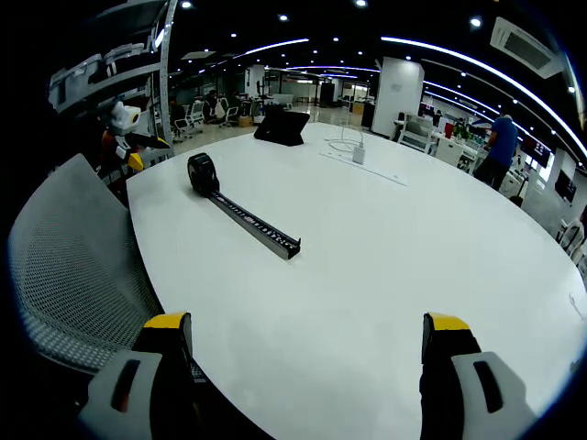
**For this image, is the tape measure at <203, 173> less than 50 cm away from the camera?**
Yep

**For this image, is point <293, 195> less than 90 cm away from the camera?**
Yep

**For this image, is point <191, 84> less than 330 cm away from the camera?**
Nope

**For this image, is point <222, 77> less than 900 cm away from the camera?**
Yep

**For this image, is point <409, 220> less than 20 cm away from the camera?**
Nope

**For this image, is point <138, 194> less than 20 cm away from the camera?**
Nope

